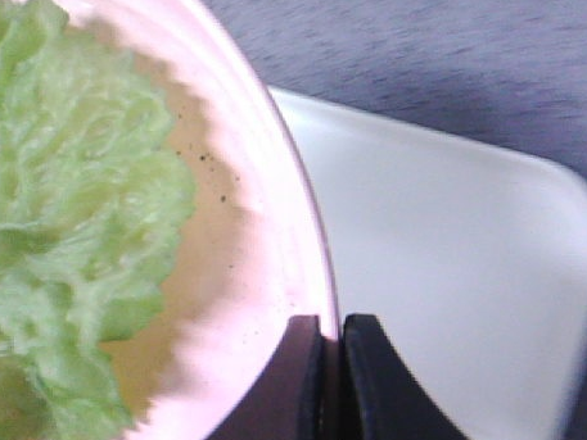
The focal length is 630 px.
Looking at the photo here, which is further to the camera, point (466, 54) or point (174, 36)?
point (466, 54)

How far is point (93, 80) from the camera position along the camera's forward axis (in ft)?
0.504

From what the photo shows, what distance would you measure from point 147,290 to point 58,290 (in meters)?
0.022

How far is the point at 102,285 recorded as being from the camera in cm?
15.2

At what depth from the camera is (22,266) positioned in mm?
160

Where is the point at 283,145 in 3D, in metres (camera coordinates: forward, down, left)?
(0.131, -0.015, 0.002)

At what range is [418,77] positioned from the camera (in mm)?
302

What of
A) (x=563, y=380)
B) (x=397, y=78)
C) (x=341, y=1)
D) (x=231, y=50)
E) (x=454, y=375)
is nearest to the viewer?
(x=231, y=50)

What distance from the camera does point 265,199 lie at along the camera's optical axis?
14.2 centimetres

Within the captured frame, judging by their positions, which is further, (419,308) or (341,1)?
(341,1)

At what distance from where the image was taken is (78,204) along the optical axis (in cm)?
15.7

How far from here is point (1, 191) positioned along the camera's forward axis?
164 mm

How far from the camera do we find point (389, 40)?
0.315m

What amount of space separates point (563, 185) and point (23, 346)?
196 millimetres

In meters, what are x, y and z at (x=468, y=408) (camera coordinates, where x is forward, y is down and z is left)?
(0.243, 0.073, -0.067)

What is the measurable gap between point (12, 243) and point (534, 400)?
0.588 feet

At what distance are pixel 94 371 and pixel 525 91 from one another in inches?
8.44

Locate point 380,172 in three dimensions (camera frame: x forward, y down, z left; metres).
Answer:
(0.290, -0.022, -0.040)

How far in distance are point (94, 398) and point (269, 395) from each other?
0.275 feet

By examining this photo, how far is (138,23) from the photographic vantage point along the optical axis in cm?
14.9

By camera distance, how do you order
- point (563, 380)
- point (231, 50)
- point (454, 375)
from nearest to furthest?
point (231, 50) → point (563, 380) → point (454, 375)

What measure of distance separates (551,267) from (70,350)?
6.86 inches

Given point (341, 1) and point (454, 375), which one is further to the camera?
point (341, 1)
